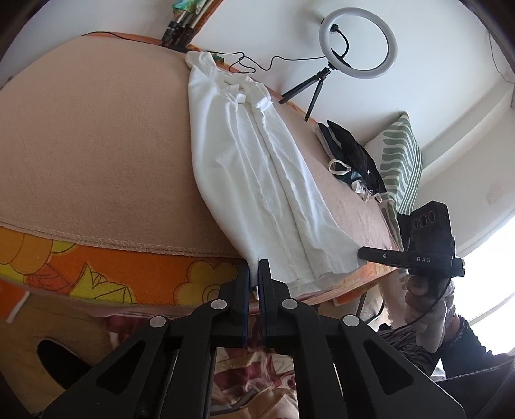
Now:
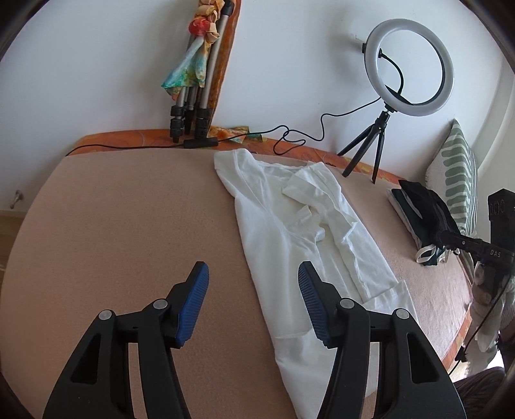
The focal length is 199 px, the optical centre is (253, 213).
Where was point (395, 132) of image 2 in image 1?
[339, 96]
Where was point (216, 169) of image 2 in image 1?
[185, 58]
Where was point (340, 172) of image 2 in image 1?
[277, 100]
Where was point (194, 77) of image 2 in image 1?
[194, 7]
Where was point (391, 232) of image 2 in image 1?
[308, 143]
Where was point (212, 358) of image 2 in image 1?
[144, 110]
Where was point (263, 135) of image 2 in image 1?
[225, 58]
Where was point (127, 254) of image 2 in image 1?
[116, 69]
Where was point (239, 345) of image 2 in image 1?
[164, 111]
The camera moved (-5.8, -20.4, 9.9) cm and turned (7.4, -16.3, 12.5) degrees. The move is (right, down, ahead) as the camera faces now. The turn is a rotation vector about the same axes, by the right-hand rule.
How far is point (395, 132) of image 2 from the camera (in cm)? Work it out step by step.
In image 1: (339, 96)
Lens distortion: too large to triangulate
Depth ≈ 50.2 cm
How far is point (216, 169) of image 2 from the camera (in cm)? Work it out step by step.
In image 1: (185, 58)
Lens distortion: too large to triangulate
Depth ≈ 31.4 cm
